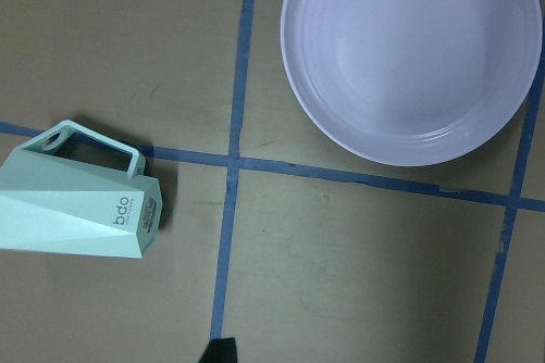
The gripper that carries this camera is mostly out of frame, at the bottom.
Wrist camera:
Lateral shift needed to align the end effector with the plate at [412, 12]?
=> Right by 3.7 cm
Robot self-check: advance 21 cm in gripper direction; still short of the plate at [412, 12]?
=> Yes
